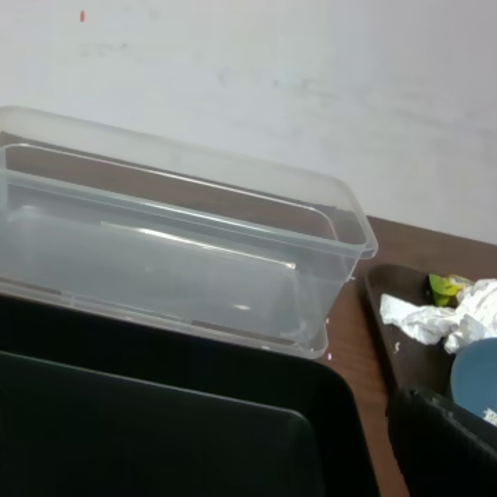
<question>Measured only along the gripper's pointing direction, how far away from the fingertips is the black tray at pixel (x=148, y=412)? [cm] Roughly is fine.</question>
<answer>14 centimeters.</answer>
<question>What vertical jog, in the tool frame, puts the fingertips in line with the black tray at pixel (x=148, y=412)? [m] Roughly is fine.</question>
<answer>0.14 meters down.</answer>
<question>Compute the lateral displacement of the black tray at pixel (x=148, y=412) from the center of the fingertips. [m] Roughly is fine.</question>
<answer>0.03 meters left.</answer>
